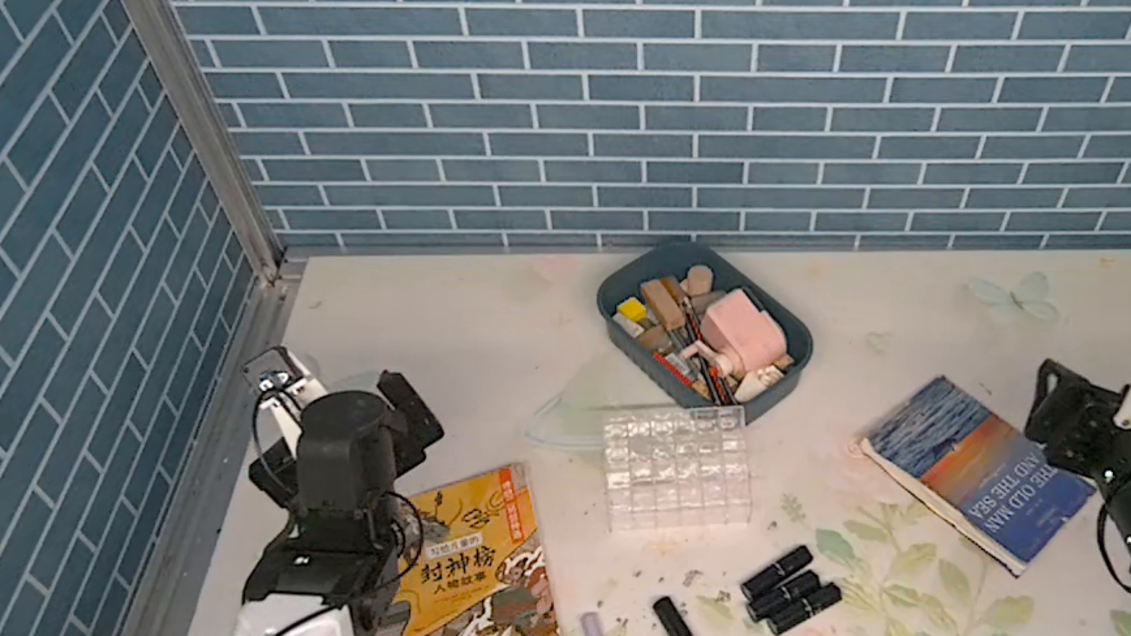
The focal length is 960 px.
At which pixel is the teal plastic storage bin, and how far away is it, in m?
(692, 319), 1.117 m
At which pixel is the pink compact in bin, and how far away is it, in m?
(734, 325), 1.068 m
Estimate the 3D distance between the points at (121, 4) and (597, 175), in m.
0.523
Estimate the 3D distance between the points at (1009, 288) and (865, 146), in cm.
25.9
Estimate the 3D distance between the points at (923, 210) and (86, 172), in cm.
92.1
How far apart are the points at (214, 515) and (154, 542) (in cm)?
8.5
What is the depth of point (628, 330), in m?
1.118
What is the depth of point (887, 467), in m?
1.020
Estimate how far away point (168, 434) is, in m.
1.054
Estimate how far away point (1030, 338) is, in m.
1.180
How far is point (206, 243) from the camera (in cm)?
113.3
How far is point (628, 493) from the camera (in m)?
0.984
